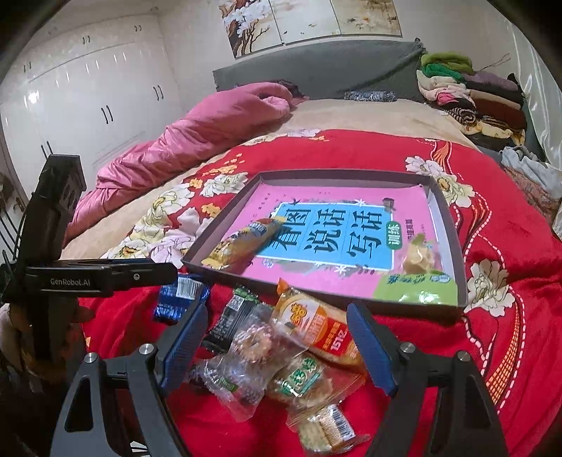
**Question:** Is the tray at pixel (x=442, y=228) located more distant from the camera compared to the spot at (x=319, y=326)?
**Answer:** Yep.

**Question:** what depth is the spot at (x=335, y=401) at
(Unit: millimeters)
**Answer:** Looks like 117 mm.

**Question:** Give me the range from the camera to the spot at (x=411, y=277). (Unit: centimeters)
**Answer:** I'd say 16.7 cm.

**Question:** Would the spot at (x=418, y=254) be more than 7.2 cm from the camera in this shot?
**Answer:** Yep.

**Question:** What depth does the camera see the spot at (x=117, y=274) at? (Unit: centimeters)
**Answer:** Depth: 11.3 cm.

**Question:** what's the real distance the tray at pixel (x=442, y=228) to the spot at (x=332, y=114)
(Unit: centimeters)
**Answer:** About 95.0 cm apart.

